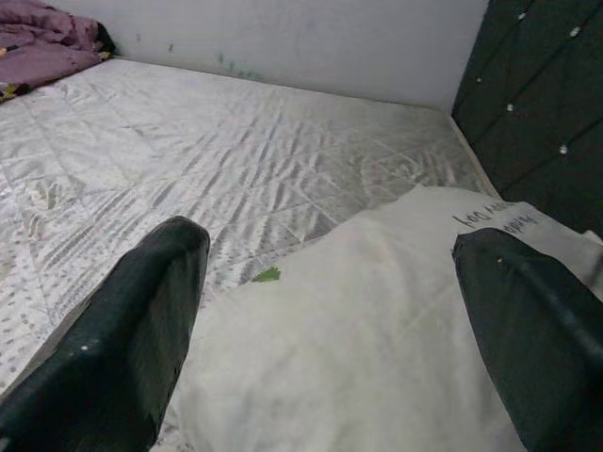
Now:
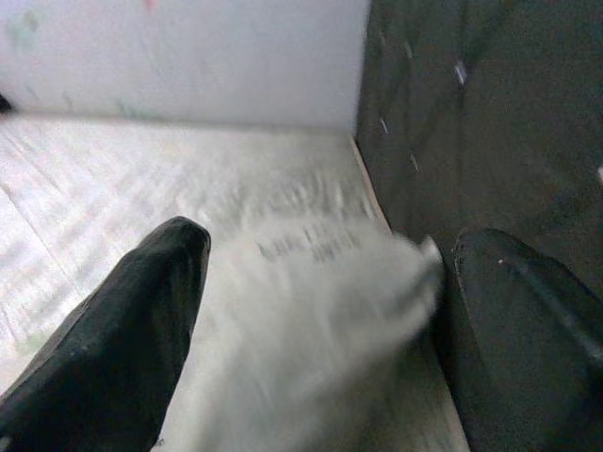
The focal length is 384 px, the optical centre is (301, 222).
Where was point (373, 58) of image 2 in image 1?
[497, 38]
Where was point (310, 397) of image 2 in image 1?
hidden
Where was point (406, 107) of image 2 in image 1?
[559, 94]
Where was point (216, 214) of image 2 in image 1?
[338, 178]
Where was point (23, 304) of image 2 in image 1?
hidden
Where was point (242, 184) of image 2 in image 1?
[355, 151]
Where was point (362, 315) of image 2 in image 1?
hidden
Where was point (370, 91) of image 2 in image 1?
[488, 72]
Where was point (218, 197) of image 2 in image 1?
[335, 161]
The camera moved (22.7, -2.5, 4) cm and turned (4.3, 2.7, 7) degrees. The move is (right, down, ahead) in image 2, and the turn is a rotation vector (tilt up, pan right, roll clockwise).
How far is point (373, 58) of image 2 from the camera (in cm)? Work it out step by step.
In image 1: (497, 38)
Lens distortion: small
With the camera's turn undone = (497, 38) rotated by (-4.3, -2.7, -7) degrees = (448, 56)
Disparity in x = 448 − 373 = 75 px
Pixels from centre = 448 − 301 = 147 px
Depth = (focal length × move right − pixels from centre × move ahead) ÷ disparity = (384 × 22.7 − 147 × 4) ÷ 75 = (8716.8 − 588) ÷ 75 = 8128.8 ÷ 75 = 108.4 cm
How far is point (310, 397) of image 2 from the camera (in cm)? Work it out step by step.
In image 1: hidden, so can't triangulate
Depth by eye ≈ 33.1 cm
